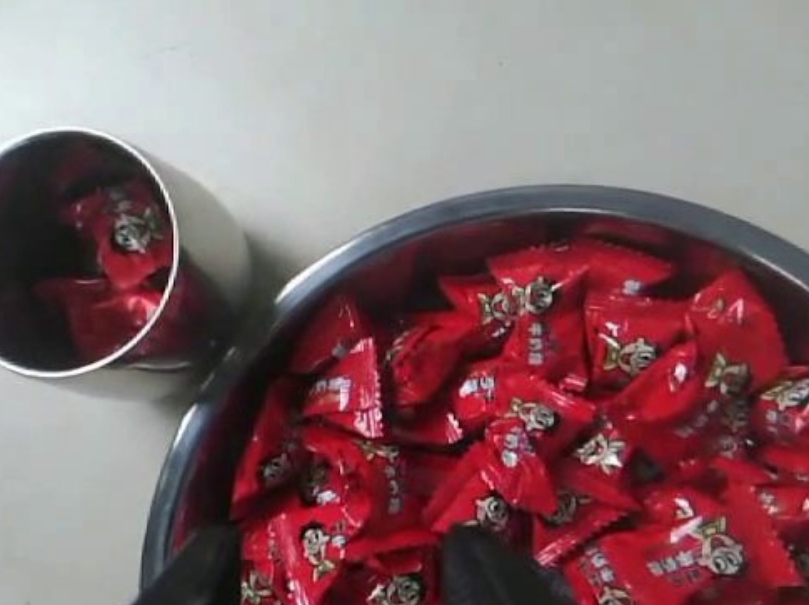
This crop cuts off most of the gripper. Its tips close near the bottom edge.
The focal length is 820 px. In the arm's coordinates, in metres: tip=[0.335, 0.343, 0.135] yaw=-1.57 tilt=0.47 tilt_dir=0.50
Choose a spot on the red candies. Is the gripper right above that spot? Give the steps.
Red candies: at (551, 419)
Where the gripper would land: (435, 498)
Offset right in the picture ≈ 0.032 m
Offset up in the picture ≈ 0.024 m
Picture right, in the arm's axes = (cos(yaw), sin(yaw)) = (cos(-1.57), sin(-1.57)) = (0.001, -1.000)
Picture up, in the arm's axes = (-sin(yaw), cos(yaw)) = (1.000, 0.001)
Move = offset right × picture right + offset up × picture up = 0.032 × (0.001, -1.000) + 0.024 × (1.000, 0.001) = (0.024, -0.032) m
New position = tip + move = (0.335, 0.343) + (0.024, -0.032) = (0.359, 0.311) m
Distance to move = √(0.024² + (-0.032)²) = 0.040 m
Lined up (within 0.02 m)? 0.040 ≥ 0.02, so no
